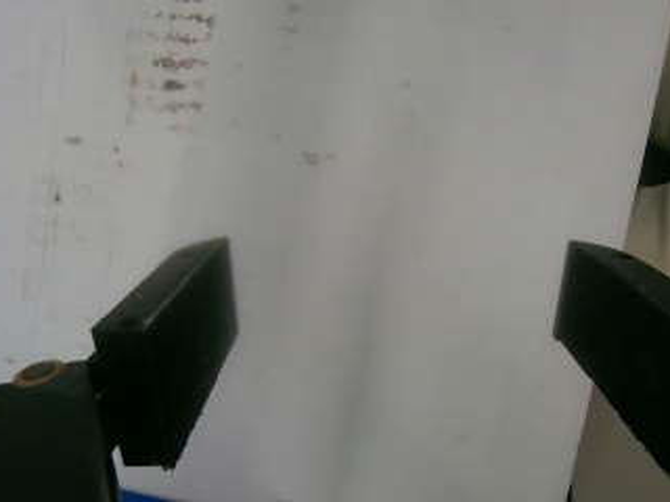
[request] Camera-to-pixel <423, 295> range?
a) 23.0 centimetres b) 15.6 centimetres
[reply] a)
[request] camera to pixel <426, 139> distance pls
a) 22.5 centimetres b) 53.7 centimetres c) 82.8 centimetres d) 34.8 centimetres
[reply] a)
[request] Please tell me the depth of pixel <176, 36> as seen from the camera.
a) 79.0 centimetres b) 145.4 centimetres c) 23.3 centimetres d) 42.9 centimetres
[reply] c)
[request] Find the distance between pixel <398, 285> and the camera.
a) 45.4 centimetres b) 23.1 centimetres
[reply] b)
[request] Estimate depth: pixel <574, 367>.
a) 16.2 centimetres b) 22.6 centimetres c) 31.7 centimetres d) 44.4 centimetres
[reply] b)
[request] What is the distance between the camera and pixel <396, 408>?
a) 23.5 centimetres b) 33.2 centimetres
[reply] a)
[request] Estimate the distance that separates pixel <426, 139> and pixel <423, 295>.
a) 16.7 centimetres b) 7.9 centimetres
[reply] b)
